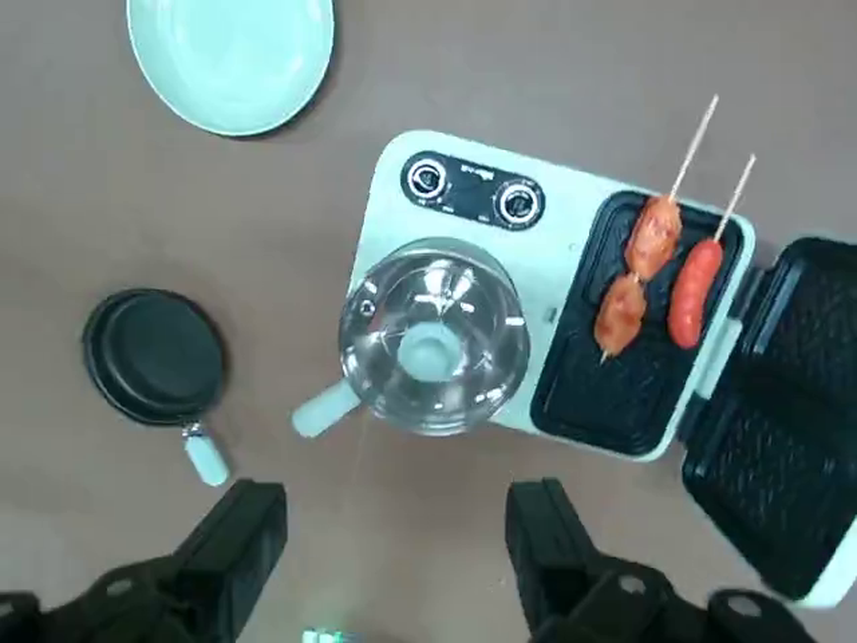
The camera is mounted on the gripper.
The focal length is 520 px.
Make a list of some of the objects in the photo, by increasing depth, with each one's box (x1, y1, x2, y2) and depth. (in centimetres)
pot with glass lid: [292, 237, 530, 437]; 39.7 cm
meat skewer: [595, 95, 719, 363]; 45.4 cm
meat skewer: [668, 154, 757, 348]; 46.4 cm
mint green plate: [127, 0, 333, 137]; 51.0 cm
small black frying pan: [83, 289, 229, 486]; 60.6 cm

